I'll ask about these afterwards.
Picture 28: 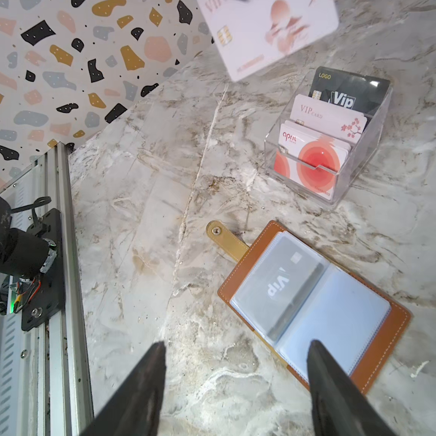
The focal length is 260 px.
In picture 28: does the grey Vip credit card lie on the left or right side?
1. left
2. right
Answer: 2
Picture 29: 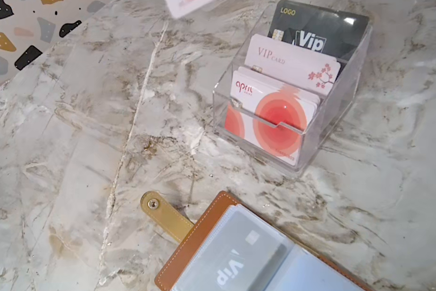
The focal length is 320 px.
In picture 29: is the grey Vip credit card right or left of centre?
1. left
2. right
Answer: 2
